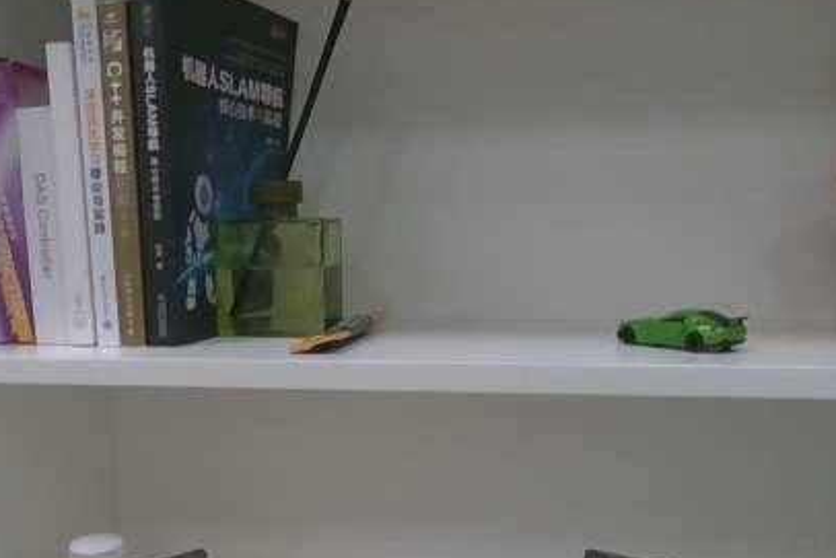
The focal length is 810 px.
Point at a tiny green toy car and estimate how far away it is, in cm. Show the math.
Location: (682, 330)
Edge pixels: (618, 331), (746, 331)
Apparent size = 746 - 618 = 128 px
Physical size ≈ 7.8 cm
Depth = focal length · physical size / apparent size = 810 · 7.8 / 128 = 49.4 cm
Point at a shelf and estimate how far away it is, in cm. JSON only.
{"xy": [517, 367], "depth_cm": 47.5}
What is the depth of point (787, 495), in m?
0.684
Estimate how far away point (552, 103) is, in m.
0.666
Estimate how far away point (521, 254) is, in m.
0.693
